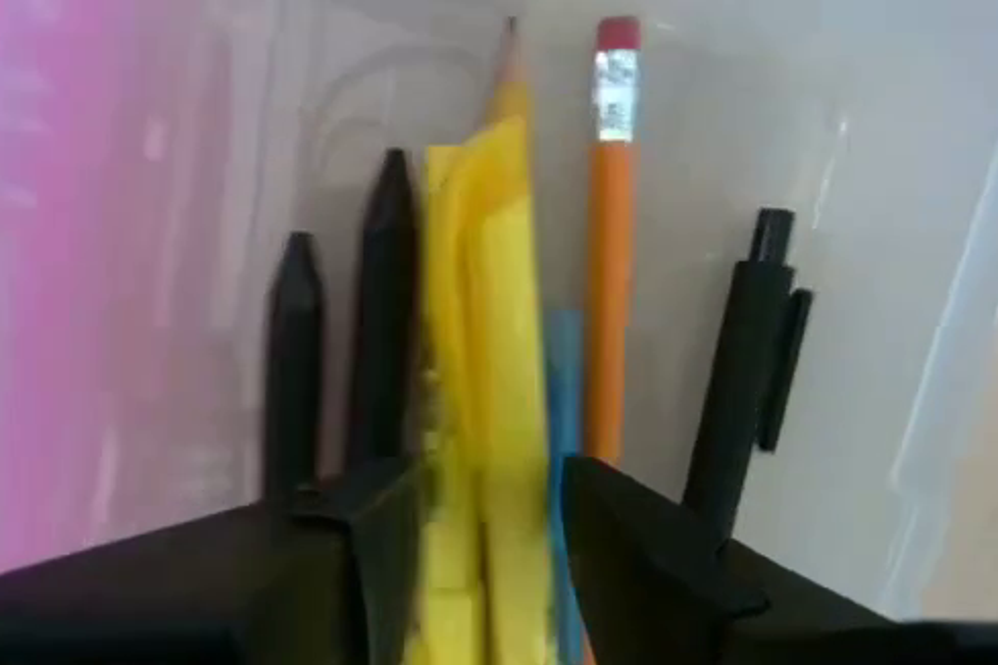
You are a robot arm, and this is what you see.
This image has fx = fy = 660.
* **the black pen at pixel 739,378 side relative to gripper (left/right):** right
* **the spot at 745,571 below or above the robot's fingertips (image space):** below
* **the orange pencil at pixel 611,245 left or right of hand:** right
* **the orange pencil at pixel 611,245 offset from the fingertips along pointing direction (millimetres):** 16
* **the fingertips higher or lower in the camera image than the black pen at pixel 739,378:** lower
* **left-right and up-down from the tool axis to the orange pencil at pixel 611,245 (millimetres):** 20 right, 38 up
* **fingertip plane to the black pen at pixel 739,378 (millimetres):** 14
